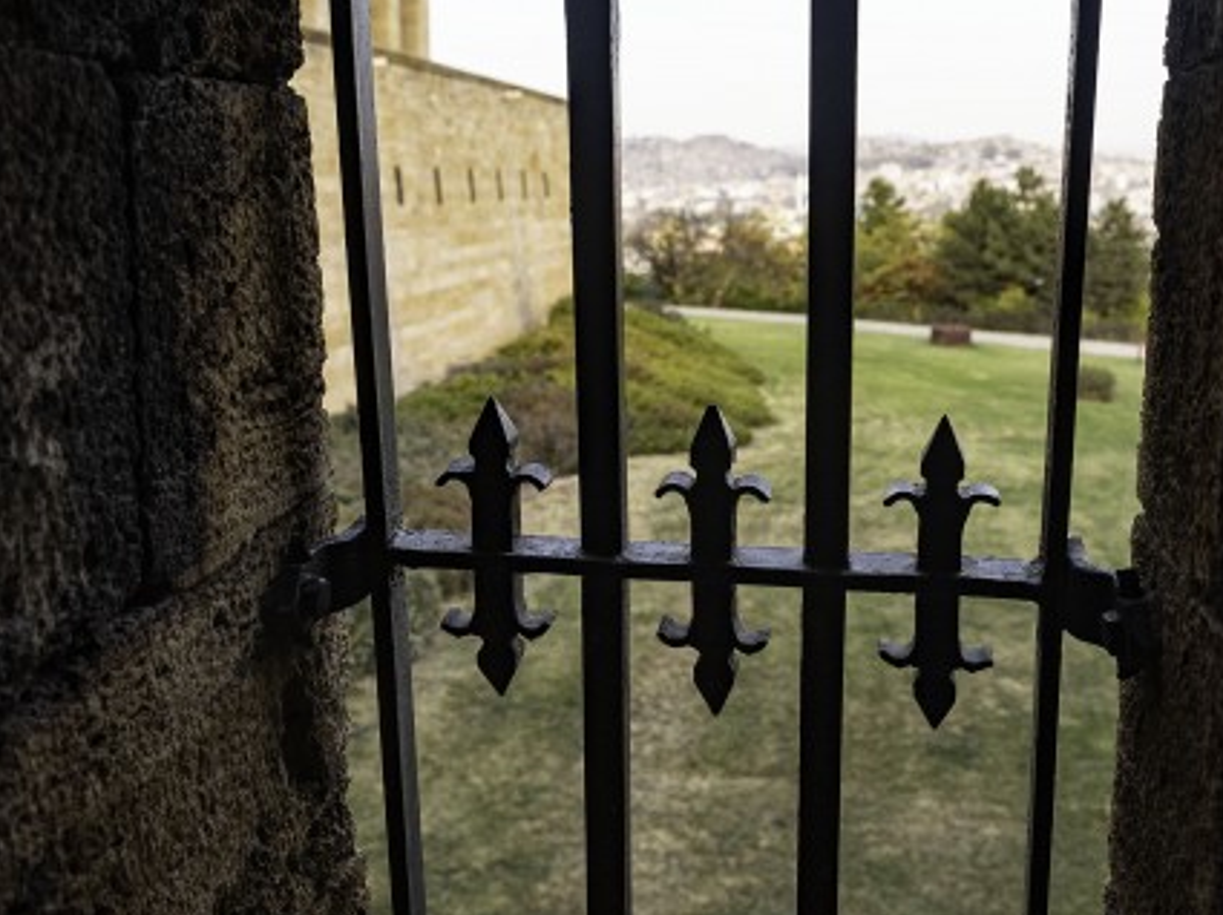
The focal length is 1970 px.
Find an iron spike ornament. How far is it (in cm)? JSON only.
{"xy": [942, 568], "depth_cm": 123.2}
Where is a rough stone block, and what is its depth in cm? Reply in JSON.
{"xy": [1192, 312], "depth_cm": 113.6}
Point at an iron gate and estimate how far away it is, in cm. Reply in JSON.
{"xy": [706, 484], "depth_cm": 125.0}
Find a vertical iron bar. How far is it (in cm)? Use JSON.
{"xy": [1066, 421], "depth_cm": 123.1}
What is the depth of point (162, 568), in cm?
110.2
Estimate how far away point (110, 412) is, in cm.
105.7
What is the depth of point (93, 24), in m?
1.04
